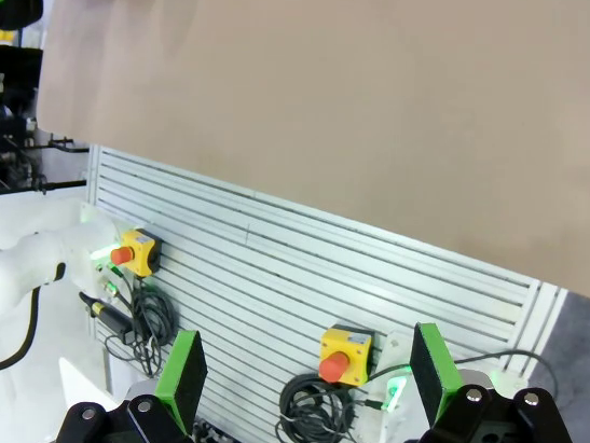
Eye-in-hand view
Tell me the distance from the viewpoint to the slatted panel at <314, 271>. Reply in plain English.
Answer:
The camera is separated from the slatted panel at <314, 271> by 650 millimeters.
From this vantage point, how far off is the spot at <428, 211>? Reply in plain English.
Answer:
Relative to the camera, the spot at <428, 211> sits at a depth of 414 millimeters.
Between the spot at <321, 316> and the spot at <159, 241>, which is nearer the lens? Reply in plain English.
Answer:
Of the spot at <321, 316> and the spot at <159, 241>, the one nearer the lens is the spot at <321, 316>.
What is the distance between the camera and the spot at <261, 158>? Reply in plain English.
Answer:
The distance between the lens and the spot at <261, 158> is 505 millimeters.
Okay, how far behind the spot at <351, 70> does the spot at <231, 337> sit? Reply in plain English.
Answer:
Relative to the spot at <351, 70>, the spot at <231, 337> is further back by 338 millimeters.
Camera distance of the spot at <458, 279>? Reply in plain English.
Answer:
The estimated depth of the spot at <458, 279> from the camera is 535 millimeters.
